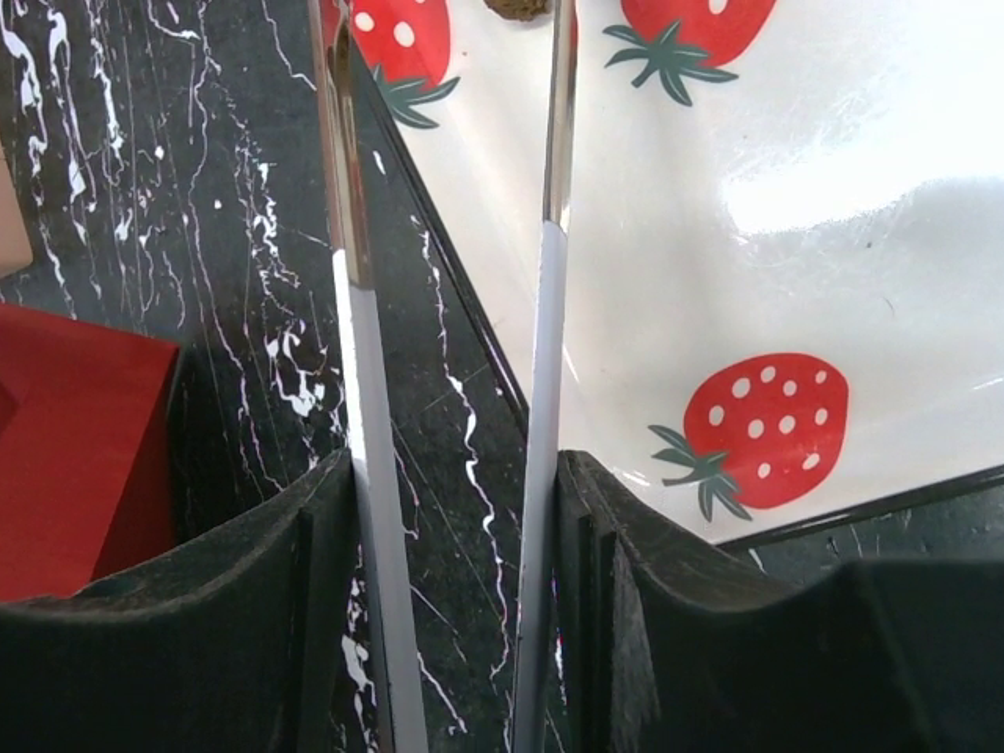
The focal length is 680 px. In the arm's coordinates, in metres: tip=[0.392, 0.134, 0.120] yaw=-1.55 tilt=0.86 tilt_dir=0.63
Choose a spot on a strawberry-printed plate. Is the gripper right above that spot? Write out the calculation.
Strawberry-printed plate: pixel (862, 333)
Where the gripper would land: (457, 461)
Gap right in the image ~ 0.069 m
Gap up in the image ~ 0.022 m
Image right, in the arm's axes = (cos(yaw), sin(yaw)) = (cos(-1.55), sin(-1.55)) = (0.021, -1.000)
Image up, in the arm's axes = (-sin(yaw), cos(yaw)) = (1.000, 0.021)
Move = gap right * image right + gap up * image up = 0.069 * (0.021, -1.000) + 0.022 * (1.000, 0.021) = (0.023, -0.069) m
New position = tip + move = (0.392, 0.134) + (0.023, -0.069) = (0.415, 0.065) m
Length of the move = sqrt(0.023**2 + (-0.069)**2) = 0.073 m
Lined up (within 0.02 m)? 0.073 >= 0.02, so no
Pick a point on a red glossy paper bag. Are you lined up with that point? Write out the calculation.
Red glossy paper bag: pixel (2, 471)
Where the gripper would land: (457, 461)
Gap right in the image ~ -0.246 m
Gap up in the image ~ -0.050 m
Image right, in the arm's axes = (cos(yaw), sin(yaw)) = (cos(-1.55), sin(-1.55)) = (0.021, -1.000)
Image up, in the arm's axes = (-sin(yaw), cos(yaw)) = (1.000, 0.021)
Move = gap right * image right + gap up * image up = -0.246 * (0.021, -1.000) + (-0.050) * (1.000, 0.021) = (-0.055, 0.245) m
New position = tip + move = (0.392, 0.134) + (-0.055, 0.245) = (0.337, 0.379) m
Length of the move = sqrt((-0.055)**2 + 0.245**2) = 0.251 m
Lined up (within 0.02 m)? 0.251 >= 0.02, so no
